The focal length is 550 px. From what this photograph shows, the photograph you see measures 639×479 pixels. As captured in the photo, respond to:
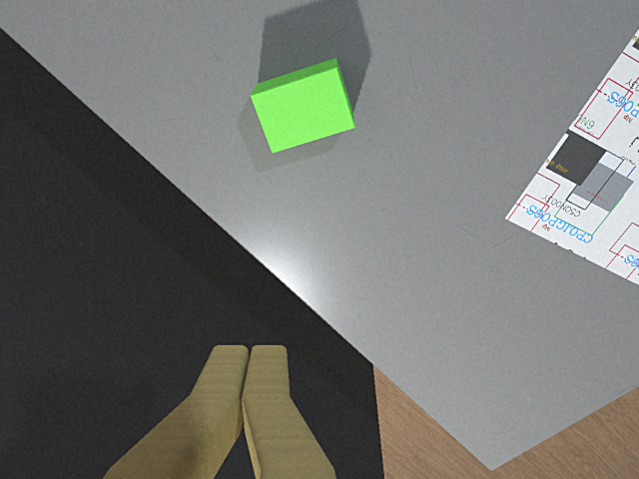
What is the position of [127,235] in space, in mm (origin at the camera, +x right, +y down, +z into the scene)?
(-215, -5, 619)

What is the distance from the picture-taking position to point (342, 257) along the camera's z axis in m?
0.47

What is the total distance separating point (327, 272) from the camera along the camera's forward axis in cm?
47.8

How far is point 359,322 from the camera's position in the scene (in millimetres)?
501

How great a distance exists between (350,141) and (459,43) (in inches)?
4.17

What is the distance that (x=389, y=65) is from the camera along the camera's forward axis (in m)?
0.40

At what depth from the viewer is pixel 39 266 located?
490 mm

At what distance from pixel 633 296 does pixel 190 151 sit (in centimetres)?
40.6

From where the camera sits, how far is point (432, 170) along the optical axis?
0.43 m

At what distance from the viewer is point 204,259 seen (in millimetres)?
711

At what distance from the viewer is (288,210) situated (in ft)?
1.48

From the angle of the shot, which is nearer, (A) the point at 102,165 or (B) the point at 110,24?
(B) the point at 110,24

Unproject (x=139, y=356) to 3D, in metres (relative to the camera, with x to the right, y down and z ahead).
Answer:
(-0.167, 0.109, 0.513)

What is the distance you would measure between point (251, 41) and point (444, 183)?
0.604 ft

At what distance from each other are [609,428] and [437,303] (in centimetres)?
139.0

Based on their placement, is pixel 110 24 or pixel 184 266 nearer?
pixel 110 24

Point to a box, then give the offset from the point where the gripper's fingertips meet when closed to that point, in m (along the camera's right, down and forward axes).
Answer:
(304, 106), offset (0.007, -0.123, 0.235)
